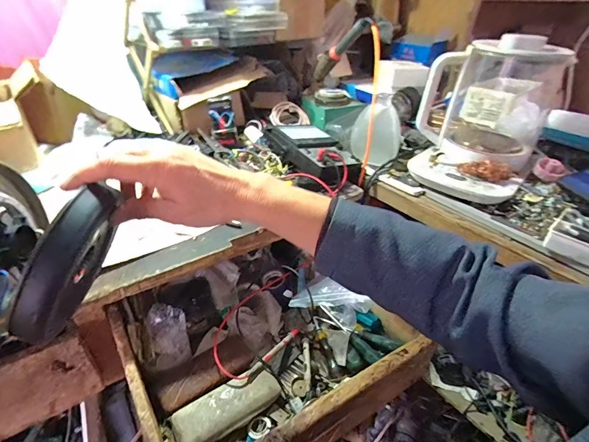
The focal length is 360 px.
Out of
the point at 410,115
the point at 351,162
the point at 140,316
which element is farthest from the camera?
the point at 410,115

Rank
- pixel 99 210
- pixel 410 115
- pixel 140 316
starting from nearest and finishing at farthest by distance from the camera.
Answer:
pixel 99 210 < pixel 140 316 < pixel 410 115

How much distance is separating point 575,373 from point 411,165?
43.7 centimetres

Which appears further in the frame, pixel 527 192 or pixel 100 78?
pixel 100 78

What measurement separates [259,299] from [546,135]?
582mm

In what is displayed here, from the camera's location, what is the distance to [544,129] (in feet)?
2.163

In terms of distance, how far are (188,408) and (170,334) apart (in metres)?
0.110

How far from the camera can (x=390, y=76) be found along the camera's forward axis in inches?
33.21

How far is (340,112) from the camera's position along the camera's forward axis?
798mm

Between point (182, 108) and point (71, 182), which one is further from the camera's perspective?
point (182, 108)

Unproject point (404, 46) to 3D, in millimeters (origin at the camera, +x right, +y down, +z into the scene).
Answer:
(306, -490, 1036)

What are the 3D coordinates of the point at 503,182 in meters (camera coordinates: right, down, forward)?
(0.333, -0.061, 0.600)

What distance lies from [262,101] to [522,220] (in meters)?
0.619

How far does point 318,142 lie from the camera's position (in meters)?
0.699

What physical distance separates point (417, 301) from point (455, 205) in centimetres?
30.2

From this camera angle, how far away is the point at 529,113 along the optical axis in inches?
28.17

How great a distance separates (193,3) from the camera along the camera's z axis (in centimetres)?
69.4

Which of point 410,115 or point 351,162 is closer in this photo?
point 351,162

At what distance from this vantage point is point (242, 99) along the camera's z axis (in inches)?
32.38

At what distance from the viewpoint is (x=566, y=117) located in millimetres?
725

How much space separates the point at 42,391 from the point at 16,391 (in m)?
0.033

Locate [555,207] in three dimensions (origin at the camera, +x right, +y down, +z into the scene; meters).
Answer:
(0.377, -0.020, 0.545)

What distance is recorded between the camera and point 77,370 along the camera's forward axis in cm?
50.2
